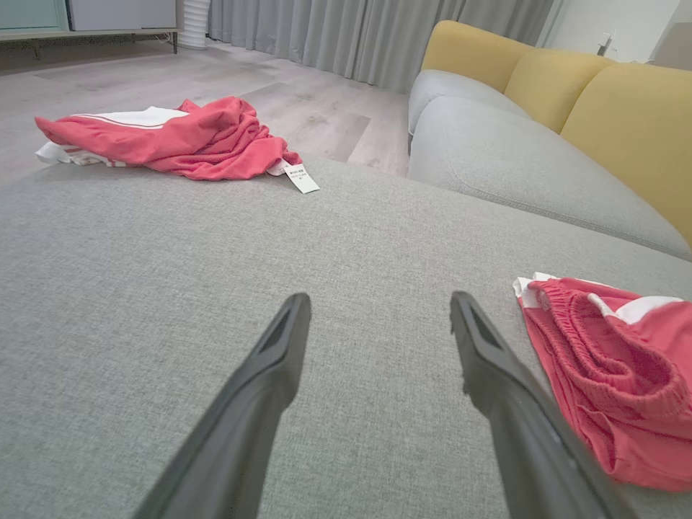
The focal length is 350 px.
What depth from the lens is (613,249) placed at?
0.405 meters

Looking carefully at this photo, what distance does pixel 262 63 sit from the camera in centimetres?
310.2

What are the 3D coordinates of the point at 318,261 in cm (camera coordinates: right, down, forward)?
(-2.0, 0.2, 27.2)

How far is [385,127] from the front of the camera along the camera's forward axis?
2217 millimetres

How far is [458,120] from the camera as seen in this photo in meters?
1.063

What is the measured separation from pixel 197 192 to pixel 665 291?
1.552 ft

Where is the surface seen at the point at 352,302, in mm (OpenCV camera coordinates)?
(5, 30, 242)

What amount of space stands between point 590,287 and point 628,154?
1063mm

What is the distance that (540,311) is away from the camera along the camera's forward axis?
247mm

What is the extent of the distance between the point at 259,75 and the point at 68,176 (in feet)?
8.851

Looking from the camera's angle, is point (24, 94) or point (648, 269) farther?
point (24, 94)

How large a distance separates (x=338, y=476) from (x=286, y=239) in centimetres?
17.7

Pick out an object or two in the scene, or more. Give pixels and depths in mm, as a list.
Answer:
- shorts (645,383): 179 mm

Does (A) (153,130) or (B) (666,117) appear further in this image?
(B) (666,117)

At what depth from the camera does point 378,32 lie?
129.99 inches

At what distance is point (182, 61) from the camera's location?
8.156 feet

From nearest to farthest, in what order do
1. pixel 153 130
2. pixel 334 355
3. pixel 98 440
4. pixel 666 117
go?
pixel 98 440
pixel 334 355
pixel 153 130
pixel 666 117

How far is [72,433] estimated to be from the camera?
16.1 cm
